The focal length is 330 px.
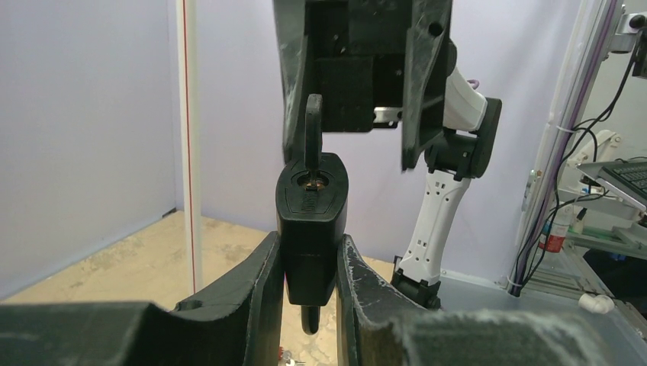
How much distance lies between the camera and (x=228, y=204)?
103.8 cm

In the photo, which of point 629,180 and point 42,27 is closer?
point 629,180

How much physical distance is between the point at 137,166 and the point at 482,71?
0.926 meters

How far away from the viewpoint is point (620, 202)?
70.8cm

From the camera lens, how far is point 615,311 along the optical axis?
30.88 inches

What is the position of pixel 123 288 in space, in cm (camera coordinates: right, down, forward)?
(-43.4, 21.8, 68.9)

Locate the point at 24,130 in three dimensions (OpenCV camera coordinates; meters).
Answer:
(-0.587, -0.106, 0.625)

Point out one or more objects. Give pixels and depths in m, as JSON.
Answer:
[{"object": "black padlock", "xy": [310, 206], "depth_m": 0.117}]

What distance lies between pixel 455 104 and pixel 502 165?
452 mm

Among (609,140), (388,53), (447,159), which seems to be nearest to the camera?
(388,53)

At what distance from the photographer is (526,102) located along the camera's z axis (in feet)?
2.462

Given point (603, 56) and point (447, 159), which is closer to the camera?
point (447, 159)

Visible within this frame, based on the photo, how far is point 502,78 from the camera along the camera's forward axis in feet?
2.466

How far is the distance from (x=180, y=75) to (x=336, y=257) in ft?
1.428

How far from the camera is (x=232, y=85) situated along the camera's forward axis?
3.008ft

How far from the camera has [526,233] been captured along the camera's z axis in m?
0.790

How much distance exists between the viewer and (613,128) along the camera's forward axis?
145.7 cm

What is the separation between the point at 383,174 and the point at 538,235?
15.57 inches
